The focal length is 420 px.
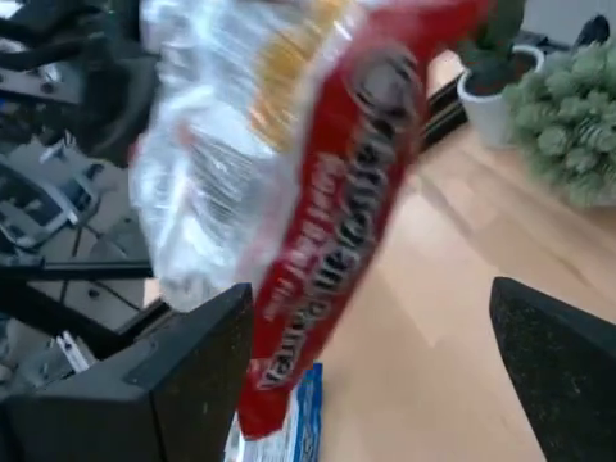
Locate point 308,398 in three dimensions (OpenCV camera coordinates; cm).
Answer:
(0.1, 16.0, 39.7)

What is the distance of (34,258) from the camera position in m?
0.522

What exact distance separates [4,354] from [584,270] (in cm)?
244.5

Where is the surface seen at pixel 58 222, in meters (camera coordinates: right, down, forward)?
(-1.493, -0.050, 2.572)

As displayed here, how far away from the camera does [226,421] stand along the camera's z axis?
0.086 m

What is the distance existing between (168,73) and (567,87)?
285mm

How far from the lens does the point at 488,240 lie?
0.415 metres

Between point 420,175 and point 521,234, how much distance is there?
0.557 ft

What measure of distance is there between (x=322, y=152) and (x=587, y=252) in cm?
32.5

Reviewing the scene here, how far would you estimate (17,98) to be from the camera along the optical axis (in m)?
0.207

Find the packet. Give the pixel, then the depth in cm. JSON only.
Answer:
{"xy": [309, 193], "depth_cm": 14.0}

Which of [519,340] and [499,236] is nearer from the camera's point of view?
[519,340]

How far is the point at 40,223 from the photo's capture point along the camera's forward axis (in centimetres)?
255.1

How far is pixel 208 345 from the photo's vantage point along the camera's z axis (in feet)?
0.247

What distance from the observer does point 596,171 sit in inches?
11.77

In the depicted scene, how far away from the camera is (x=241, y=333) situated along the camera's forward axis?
9.3 cm

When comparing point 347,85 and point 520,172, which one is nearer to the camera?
point 347,85

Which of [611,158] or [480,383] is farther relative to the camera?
[480,383]
